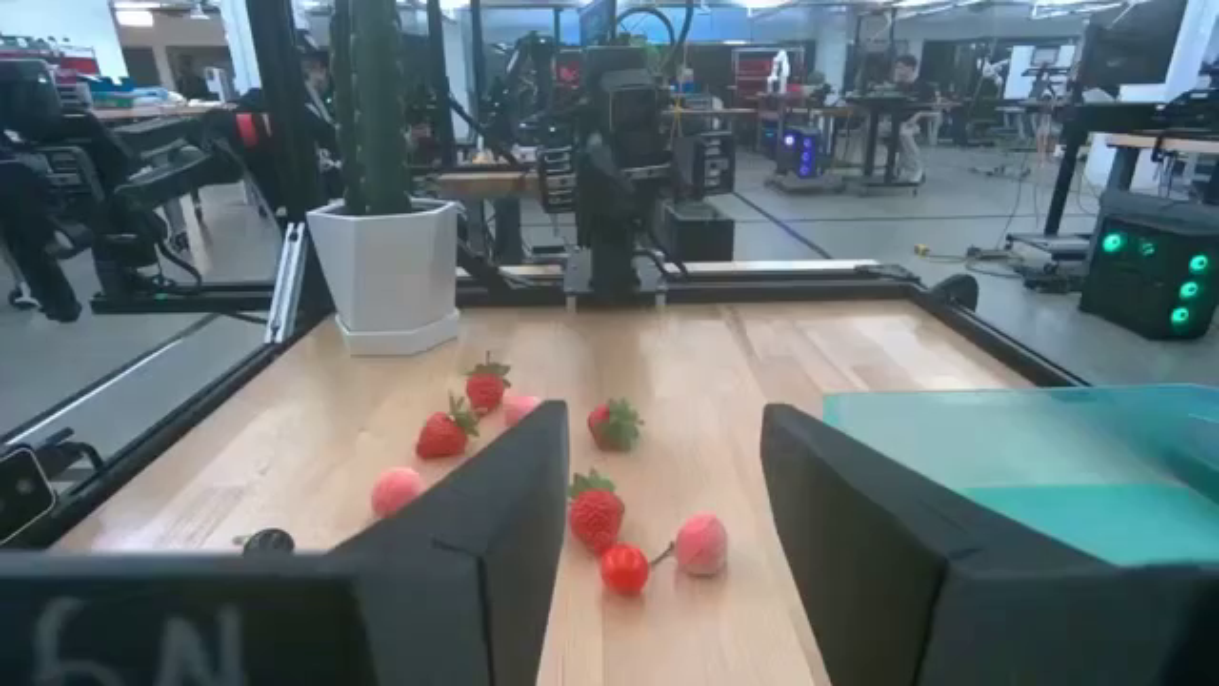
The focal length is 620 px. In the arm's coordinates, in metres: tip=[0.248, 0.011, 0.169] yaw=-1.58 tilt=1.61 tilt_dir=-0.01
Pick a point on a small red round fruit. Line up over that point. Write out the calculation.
Small red round fruit: at (623, 561)
Going straight down, the gripper lands: below the picture
Gap right in the picture ~ -0.007 m
Gap up in the picture ~ 0.169 m
Picture right, in the arm's axes = (cos(yaw), sin(yaw)) = (cos(-1.58), sin(-1.58)) = (-0.009, -1.000)
Picture up, in the arm's axes = (-sin(yaw), cos(yaw)) = (1.000, -0.009)
Move = gap right * picture right + gap up * picture up = -0.007 * (-0.009, -1.000) + 0.169 * (1.000, -0.009) = (0.169, 0.005) m
Goal = tip + move = (0.248, 0.011) + (0.169, 0.005) = (0.417, 0.016) m
Distance to move = sqrt(0.169**2 + 0.005**2) = 0.169 m
Lined up to begin with (within 0.02 m)? 0.169 >= 0.02, so no
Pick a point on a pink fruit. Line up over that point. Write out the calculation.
Pink fruit: at (699, 551)
Going straight down, the gripper lands: below the picture
Gap right in the picture ~ 0.034 m
Gap up in the picture ~ 0.180 m
Picture right, in the arm's axes = (cos(yaw), sin(yaw)) = (cos(-1.58), sin(-1.58)) = (-0.009, -1.000)
Picture up, in the arm's axes = (-sin(yaw), cos(yaw)) = (1.000, -0.009)
Move = gap right * picture right + gap up * picture up = 0.034 * (-0.009, -1.000) + 0.180 * (1.000, -0.009) = (0.180, -0.036) m
Goal = tip + move = (0.248, 0.011) + (0.180, -0.036) = (0.428, -0.025) m
Distance to move = sqrt(0.180**2 + (-0.036)**2) = 0.184 m
Lined up to begin with (within 0.02 m)? 0.184 >= 0.02, so no
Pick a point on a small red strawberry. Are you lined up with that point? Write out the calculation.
Small red strawberry: at (616, 422)
Going straight down, the gripper lands: below the picture
Gap right in the picture ~ -0.009 m
Gap up in the picture ~ 0.311 m
Picture right, in the arm's axes = (cos(yaw), sin(yaw)) = (cos(-1.58), sin(-1.58)) = (-0.009, -1.000)
Picture up, in the arm's axes = (-sin(yaw), cos(yaw)) = (1.000, -0.009)
Move = gap right * picture right + gap up * picture up = -0.009 * (-0.009, -1.000) + 0.311 * (1.000, -0.009) = (0.311, 0.006) m
Goal = tip + move = (0.248, 0.011) + (0.311, 0.006) = (0.559, 0.017) m
Distance to move = sqrt(0.311**2 + 0.006**2) = 0.311 m
Lined up (within 0.02 m)? 0.311 >= 0.02, so no
